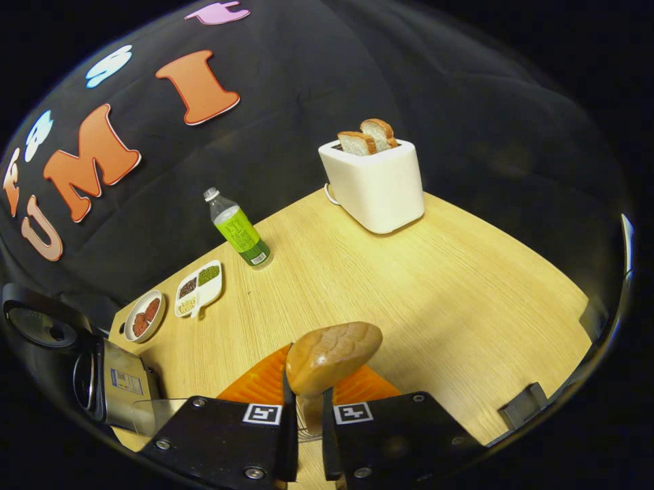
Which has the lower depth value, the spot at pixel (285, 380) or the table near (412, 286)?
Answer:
spot at pixel (285, 380)
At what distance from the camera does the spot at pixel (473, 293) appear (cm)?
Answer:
23.0
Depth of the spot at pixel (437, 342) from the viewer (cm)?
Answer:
20.3
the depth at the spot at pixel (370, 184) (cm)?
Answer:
30.1
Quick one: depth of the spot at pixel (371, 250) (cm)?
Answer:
36.5
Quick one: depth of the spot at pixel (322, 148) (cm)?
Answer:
40.7
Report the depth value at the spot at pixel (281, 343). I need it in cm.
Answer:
27.6
